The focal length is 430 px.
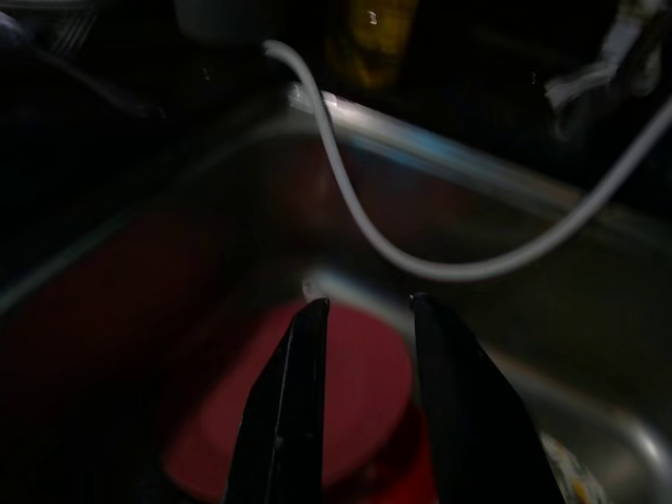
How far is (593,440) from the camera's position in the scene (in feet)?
1.327

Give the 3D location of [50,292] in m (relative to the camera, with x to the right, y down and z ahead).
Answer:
(-0.155, 0.027, 0.230)

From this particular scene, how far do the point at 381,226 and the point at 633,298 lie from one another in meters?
0.224

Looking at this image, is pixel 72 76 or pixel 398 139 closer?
pixel 72 76

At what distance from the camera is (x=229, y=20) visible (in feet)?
1.239

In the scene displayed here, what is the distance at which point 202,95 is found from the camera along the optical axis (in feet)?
1.093

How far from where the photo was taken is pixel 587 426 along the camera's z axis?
41.1cm

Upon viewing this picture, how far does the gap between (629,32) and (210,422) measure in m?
0.430

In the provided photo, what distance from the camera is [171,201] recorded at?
0.979ft

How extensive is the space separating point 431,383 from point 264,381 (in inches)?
1.39

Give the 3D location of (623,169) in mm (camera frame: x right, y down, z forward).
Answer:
(212, -53, 308)

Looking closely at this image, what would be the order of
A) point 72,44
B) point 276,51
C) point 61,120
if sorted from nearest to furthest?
1. point 61,120
2. point 72,44
3. point 276,51

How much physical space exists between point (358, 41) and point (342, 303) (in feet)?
0.860

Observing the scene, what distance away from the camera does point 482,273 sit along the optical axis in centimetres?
37.0

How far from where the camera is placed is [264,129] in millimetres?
369

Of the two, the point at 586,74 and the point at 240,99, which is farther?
the point at 240,99

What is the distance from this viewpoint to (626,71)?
0.932ft
